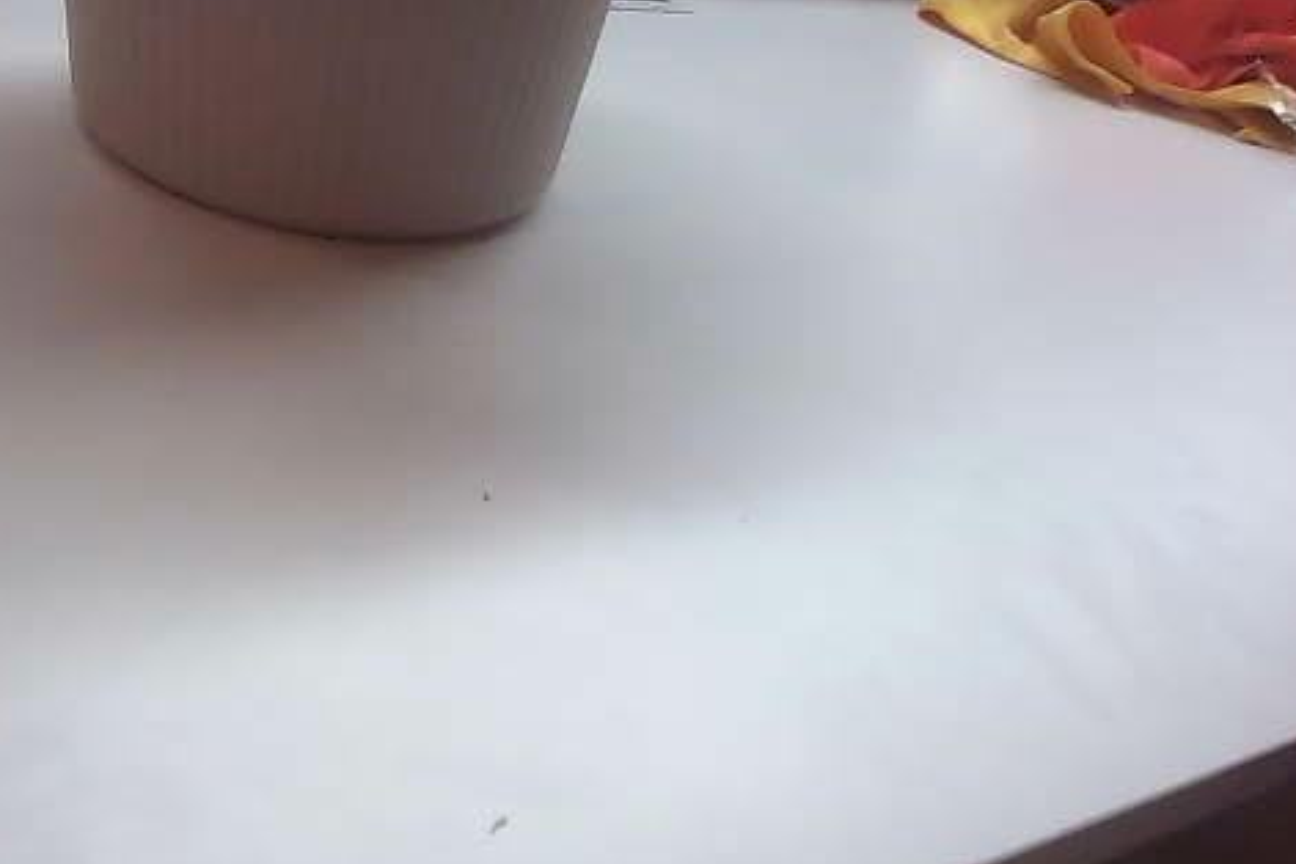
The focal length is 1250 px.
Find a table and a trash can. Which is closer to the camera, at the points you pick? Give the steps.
Table: at (400, 554), depth ≈ 31.5 cm
Trash can: at (356, 28), depth ≈ 38.9 cm
Depths: 31.5 < 38.9
Closer to the camera: table
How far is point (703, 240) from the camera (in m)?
0.500
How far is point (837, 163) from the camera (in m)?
0.598
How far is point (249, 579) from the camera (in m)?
0.297
